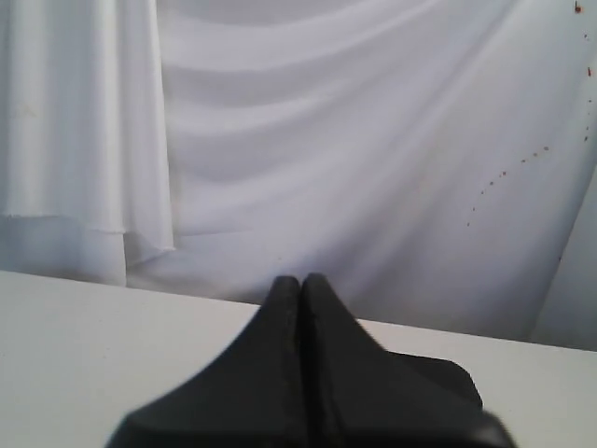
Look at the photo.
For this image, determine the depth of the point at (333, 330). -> Approx. 8.6 cm
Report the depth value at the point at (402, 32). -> Approx. 75.2 cm
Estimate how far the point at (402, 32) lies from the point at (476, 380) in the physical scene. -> Approx. 53.2 cm
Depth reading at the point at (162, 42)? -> Approx. 76.7 cm
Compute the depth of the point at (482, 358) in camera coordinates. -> Approx. 64.6 cm
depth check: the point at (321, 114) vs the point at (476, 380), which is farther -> The point at (321, 114)
